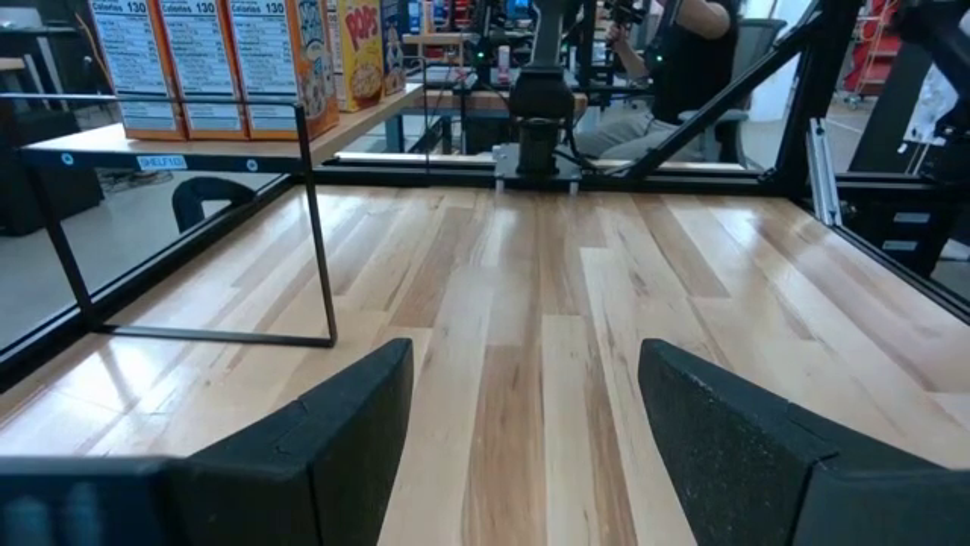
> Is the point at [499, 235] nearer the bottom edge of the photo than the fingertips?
No.
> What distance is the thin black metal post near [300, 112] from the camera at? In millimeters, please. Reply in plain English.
The depth is 305 millimetres.
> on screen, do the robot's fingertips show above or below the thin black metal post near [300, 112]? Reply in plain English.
The robot's fingertips appear below the thin black metal post near [300, 112] in the photo.
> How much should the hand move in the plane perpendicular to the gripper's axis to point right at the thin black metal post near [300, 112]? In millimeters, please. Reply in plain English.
You'd go 128 millimetres left and 48 millimetres up.
